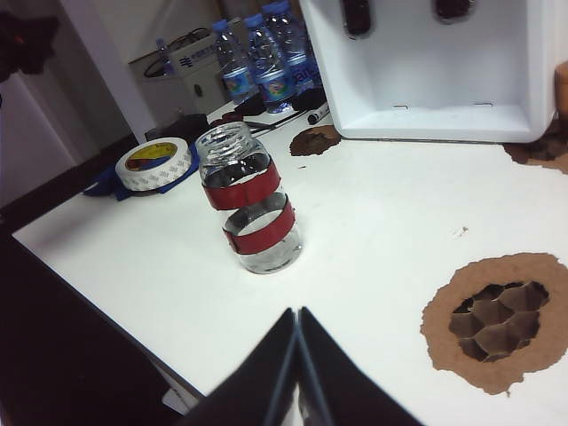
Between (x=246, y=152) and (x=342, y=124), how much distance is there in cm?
25.3

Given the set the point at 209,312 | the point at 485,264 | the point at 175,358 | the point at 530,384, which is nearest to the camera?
the point at 530,384

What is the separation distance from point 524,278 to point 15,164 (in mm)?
3905

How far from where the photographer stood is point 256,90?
86.6 centimetres

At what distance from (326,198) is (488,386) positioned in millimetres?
253

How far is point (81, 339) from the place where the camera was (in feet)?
5.076

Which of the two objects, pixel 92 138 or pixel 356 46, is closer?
pixel 356 46

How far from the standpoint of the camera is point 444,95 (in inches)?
18.50

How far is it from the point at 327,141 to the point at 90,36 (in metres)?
2.016

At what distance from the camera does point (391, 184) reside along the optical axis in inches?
16.69

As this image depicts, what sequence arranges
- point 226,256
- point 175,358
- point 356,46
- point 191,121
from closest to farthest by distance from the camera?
point 175,358
point 226,256
point 356,46
point 191,121

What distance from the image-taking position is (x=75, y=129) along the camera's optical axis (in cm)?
352.5

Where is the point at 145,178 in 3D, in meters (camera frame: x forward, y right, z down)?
(0.592, -0.210, -0.049)

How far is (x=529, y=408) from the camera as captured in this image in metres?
0.210

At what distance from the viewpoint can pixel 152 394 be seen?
1.210m

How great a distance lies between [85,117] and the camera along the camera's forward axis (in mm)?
3553

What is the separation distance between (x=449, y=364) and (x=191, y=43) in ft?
6.083

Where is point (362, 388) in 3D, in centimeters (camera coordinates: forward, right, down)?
(6.7, 1.2, 2.9)

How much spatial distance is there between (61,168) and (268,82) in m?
3.450

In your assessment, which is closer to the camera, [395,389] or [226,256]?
[395,389]

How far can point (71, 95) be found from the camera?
11.314ft

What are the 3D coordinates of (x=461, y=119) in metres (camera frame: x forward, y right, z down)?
(0.448, 0.190, -0.103)
